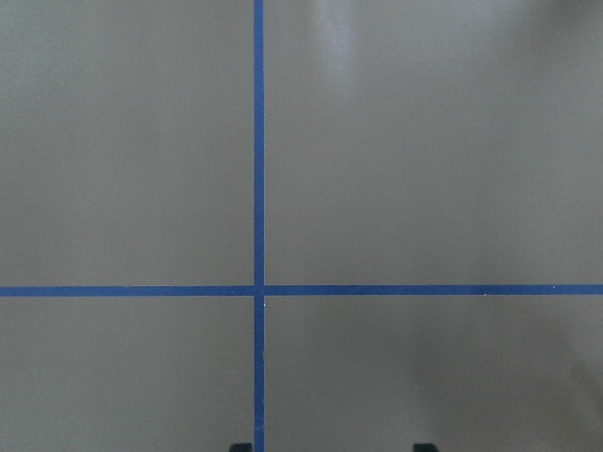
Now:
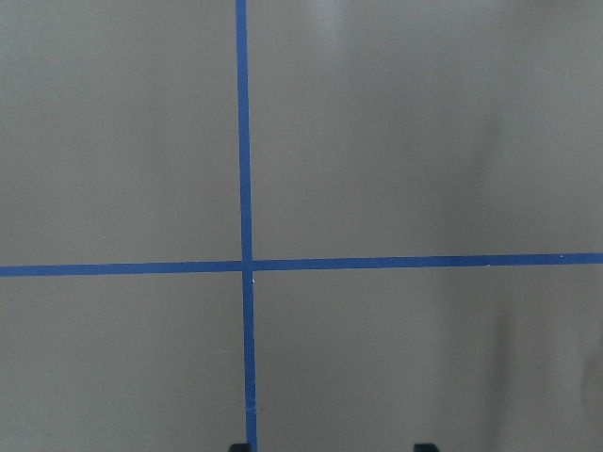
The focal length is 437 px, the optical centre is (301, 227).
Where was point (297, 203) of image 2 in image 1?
[307, 233]
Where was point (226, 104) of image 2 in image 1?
[242, 139]
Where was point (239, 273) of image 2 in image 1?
[251, 297]
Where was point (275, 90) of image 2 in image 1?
[288, 127]
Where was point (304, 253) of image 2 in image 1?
[313, 280]
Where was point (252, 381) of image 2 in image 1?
[261, 401]
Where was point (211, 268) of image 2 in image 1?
[225, 292]
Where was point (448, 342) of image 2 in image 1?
[447, 366]
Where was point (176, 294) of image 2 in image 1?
[191, 316]
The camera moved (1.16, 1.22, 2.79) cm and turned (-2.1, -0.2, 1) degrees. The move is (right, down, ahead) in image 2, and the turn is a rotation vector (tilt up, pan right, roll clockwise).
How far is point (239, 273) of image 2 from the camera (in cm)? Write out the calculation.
Same point in image 1: (251, 297)
Lens distortion: small
Without the rotation = (251, 297) rotated by (2.1, 0.2, -1) degrees = (254, 281)
Parallax in x = 254 - 239 = 15 px
Pixels from centre = 254 - 301 = -47 px
Depth = (focal length * move right - pixels from centre * move ahead) / parallax = (437 * 1.16 - (-47) * 2.79) / 15 = (506.92 - (-131.13)) / 15 = 638.05 / 15 = 42.5 cm
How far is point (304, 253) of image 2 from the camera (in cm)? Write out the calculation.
Same point in image 1: (313, 280)
Lens distortion: small
Without the rotation = (313, 280) rotated by (2.1, 0.2, -1) degrees = (315, 264)
Parallax in x = 315 - 304 = 11 px
Pixels from centre = 315 - 301 = 14 px
Depth = (focal length * move right - pixels from centre * move ahead) / parallax = (437 * 1.16 - 14 * 2.79) / 11 = (506.92 - 39.06) / 11 = 467.86 / 11 = 42.5 cm
